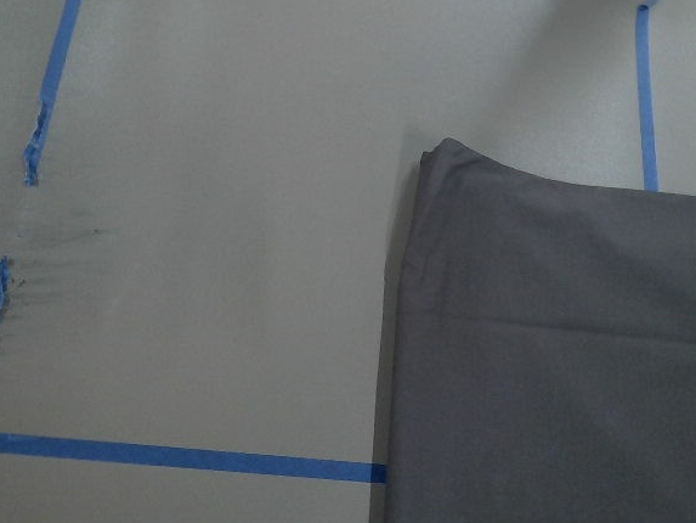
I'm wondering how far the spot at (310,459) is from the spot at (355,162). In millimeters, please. 183mm
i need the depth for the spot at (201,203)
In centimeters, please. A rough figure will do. 35cm
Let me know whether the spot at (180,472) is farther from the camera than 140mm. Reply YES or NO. YES
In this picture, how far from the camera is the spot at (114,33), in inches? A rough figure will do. 15in
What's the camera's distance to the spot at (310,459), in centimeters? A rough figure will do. 31cm
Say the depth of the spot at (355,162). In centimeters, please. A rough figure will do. 36cm
